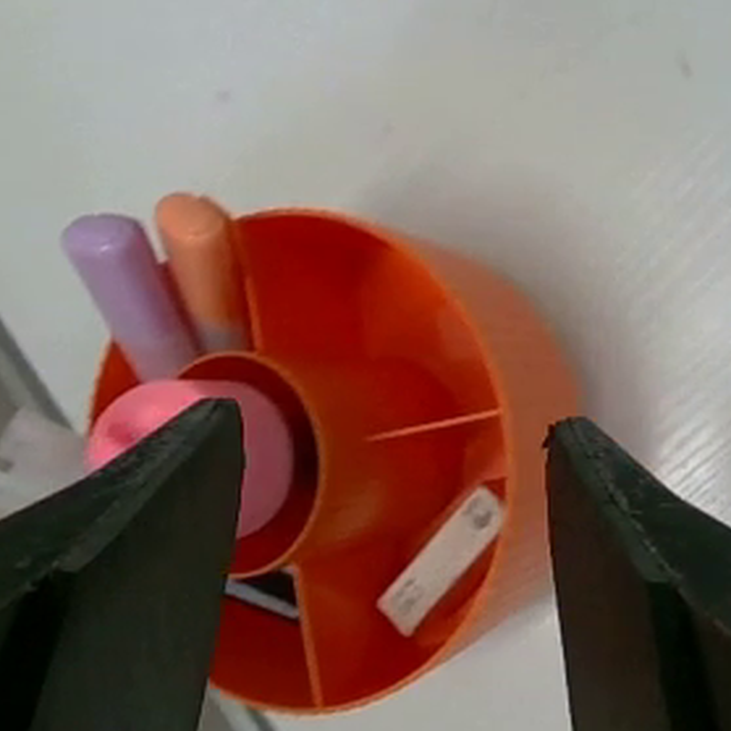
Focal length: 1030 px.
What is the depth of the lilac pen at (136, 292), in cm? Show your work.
Actual size ~ 2.1 cm
Edge pixels: (101, 310), (164, 278)
Apparent size = sqrt((164 - 101)**2 + (310 - 278)**2) = 71 px
Distance from the camera = focal length * actual size / apparent size = 1030 * 2.1 / 71 = 30.5 cm
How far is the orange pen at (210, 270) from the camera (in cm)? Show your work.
Actual size ~ 1.9 cm
Edge pixels: (175, 277), (239, 265)
Apparent size = sqrt((239 - 175)**2 + (277 - 265)**2) = 65 px
Distance from the camera = focal length * actual size / apparent size = 1030 * 1.9 / 65 = 30.1 cm
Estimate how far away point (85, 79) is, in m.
0.47
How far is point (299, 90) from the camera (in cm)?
42.1
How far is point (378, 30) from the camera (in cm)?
40.7
